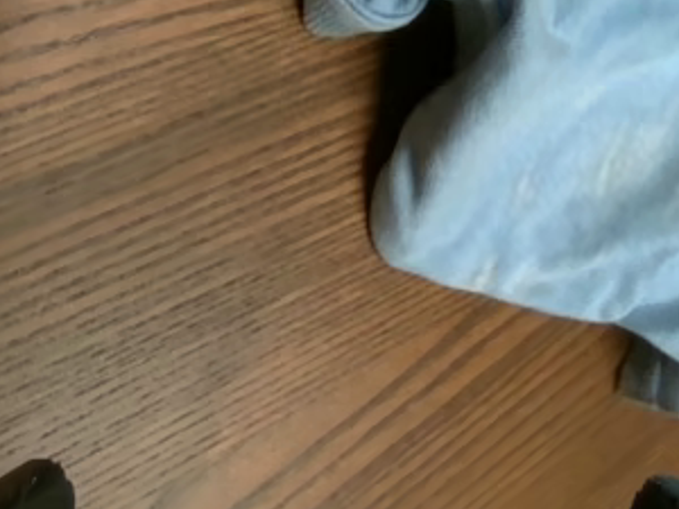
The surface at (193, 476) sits 19.9cm from the camera.
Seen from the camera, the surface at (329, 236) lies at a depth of 19.5cm.
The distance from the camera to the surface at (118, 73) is 15.5cm.
